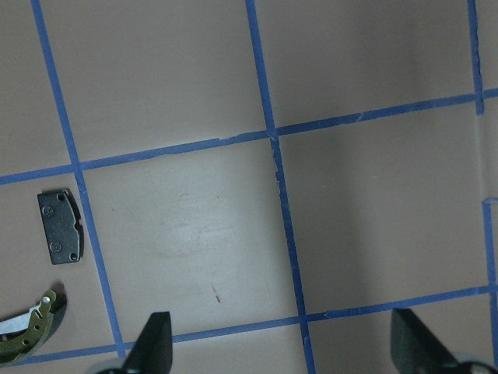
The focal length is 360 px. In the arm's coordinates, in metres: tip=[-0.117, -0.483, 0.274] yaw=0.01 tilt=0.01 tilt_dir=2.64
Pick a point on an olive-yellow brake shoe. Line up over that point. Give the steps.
Olive-yellow brake shoe: at (27, 337)
Going straight down, the gripper lands at: (265, 210)
Offset right in the picture ≈ -0.303 m
Offset up in the picture ≈ -0.154 m
Picture right, in the arm's axes = (cos(yaw), sin(yaw)) = (cos(0.01), sin(0.01)) = (1.000, 0.010)
Picture up, in the arm's axes = (-sin(yaw), cos(yaw)) = (-0.010, 1.000)
Move = offset right * picture right + offset up * picture up = -0.303 * (1.000, 0.010) + (-0.154) * (-0.010, 1.000) = (-0.301, -0.157) m
Goal = tip + move = (-0.117, -0.483) + (-0.301, -0.157) = (-0.418, -0.640) m
Distance to move = sqrt((-0.301)^2 + (-0.157)^2) = 0.339 m
Lined up already (within 0.02 m)? 0.339 >= 0.02, so no
